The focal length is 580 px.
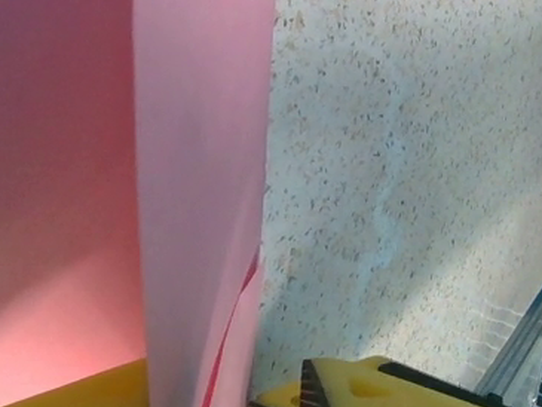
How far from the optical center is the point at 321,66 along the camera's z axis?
0.167 meters

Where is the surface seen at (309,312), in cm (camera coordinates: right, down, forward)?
(1.3, 3.7, 19.8)

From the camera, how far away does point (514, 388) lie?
0.543 metres

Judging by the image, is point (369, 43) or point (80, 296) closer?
point (80, 296)

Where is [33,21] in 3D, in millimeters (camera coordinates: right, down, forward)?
(-39, -30, 91)

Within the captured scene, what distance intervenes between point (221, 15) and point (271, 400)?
110mm

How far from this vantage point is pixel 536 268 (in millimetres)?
523

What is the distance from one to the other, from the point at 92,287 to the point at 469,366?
35.0 cm

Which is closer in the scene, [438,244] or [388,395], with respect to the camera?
[388,395]

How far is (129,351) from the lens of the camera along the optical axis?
0.128 m

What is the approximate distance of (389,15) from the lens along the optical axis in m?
0.194

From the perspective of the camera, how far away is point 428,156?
253mm

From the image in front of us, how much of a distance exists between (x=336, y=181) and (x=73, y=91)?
0.355ft

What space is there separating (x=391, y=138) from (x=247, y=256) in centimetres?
9.0

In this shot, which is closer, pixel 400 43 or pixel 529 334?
pixel 400 43

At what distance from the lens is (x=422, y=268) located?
0.916ft

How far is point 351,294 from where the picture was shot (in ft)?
0.730

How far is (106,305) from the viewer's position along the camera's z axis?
119 millimetres

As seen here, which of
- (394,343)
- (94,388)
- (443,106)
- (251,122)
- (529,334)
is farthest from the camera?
(529,334)

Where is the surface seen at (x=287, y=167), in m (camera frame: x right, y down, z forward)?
(0.004, -0.010, 0.166)

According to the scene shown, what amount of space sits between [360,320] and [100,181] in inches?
5.93

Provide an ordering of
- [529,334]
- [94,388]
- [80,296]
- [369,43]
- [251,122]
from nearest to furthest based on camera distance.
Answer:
[94,388]
[80,296]
[251,122]
[369,43]
[529,334]

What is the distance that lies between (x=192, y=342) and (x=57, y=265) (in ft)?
0.103
